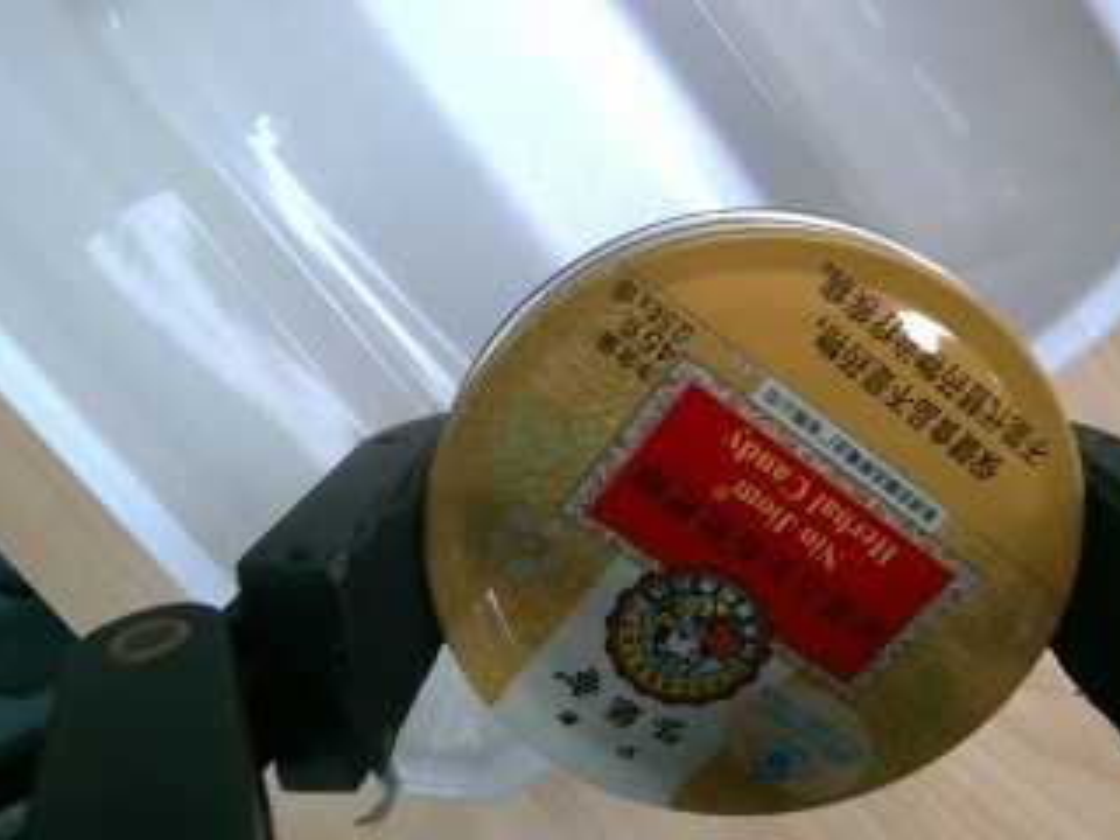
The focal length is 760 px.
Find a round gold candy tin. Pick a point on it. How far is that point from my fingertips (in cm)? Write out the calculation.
Where the fingertips would meet: pixel (734, 463), depth: about 11.2 cm
Round gold candy tin: pixel (754, 484), depth: about 7.5 cm
Forward = object depth - fingertip depth = 7.5 - 11.2 = -3.7 cm
Right of the fingertips: about -0.1 cm
Down from the fingertips: about 0.0 cm
Distance = sqrt(forward^2 + right^2 + down^2) = sqrt((-3.7)^2 + (-0.1)^2 + 0.0^2) = 3.7 cm
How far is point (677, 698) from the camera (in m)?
0.081
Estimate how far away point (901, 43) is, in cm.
24.2
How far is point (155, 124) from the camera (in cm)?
22.9
